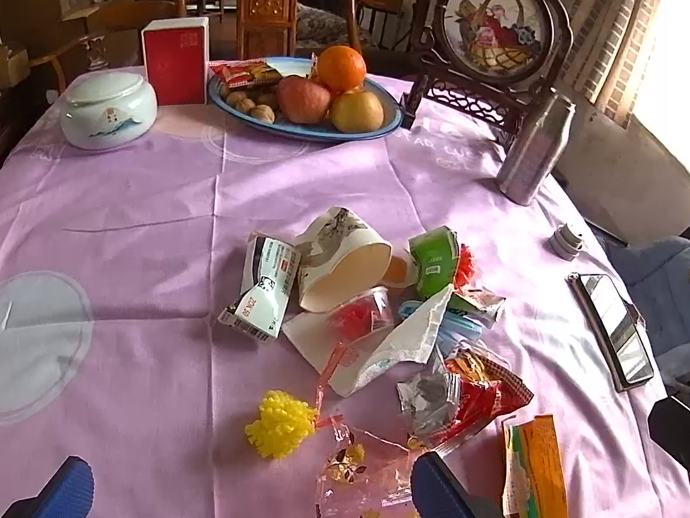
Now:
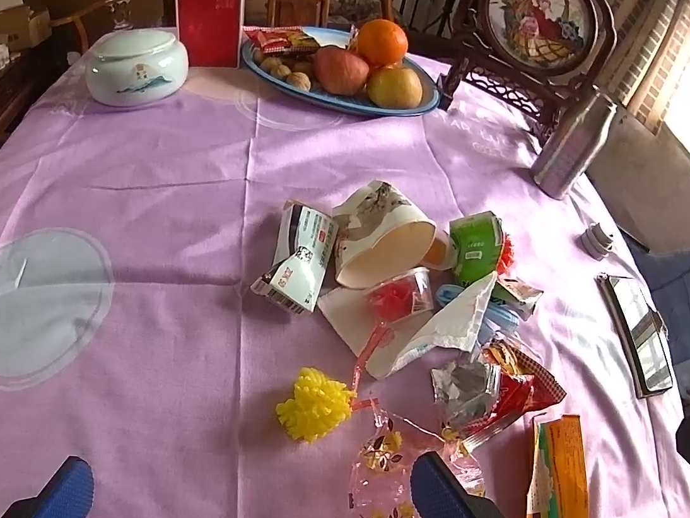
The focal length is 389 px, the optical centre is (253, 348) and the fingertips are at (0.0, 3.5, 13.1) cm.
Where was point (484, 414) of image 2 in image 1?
[448, 422]
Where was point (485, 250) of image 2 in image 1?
[444, 264]
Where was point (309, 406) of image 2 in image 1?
[273, 426]
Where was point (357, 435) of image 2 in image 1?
[324, 450]
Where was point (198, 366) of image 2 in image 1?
[172, 395]
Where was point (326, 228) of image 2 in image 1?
[288, 257]
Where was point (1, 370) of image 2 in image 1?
out of view
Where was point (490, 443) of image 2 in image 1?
[461, 449]
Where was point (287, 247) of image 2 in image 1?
[251, 278]
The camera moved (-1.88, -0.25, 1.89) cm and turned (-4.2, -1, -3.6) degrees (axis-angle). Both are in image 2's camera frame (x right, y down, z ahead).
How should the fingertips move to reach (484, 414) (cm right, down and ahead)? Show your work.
In image 1: (448, 422)
Lens distortion: too large to triangulate
Depth by eye ≈ 21.8 cm
Right of the camera ≈ 15.0 cm
Down from the camera ≈ 4.3 cm
From the fingertips = (right, down, depth) − fingertips = (15.0, 4.3, 21.8) − (0.0, 3.5, 13.1) = (15.0, 0.8, 8.7) cm
Between the fingers? no
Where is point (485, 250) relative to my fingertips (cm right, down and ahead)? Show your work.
In image 1: (444, 264)
Lens distortion: too large to triangulate
Depth by eye ≈ 26.7 cm
Right of the camera ≈ 18.7 cm
Down from the camera ≈ -7.9 cm
From the fingertips = (right, down, depth) − fingertips = (18.7, -7.9, 26.7) − (0.0, 3.5, 13.1) = (18.7, -11.4, 13.6) cm
Between the fingers? no
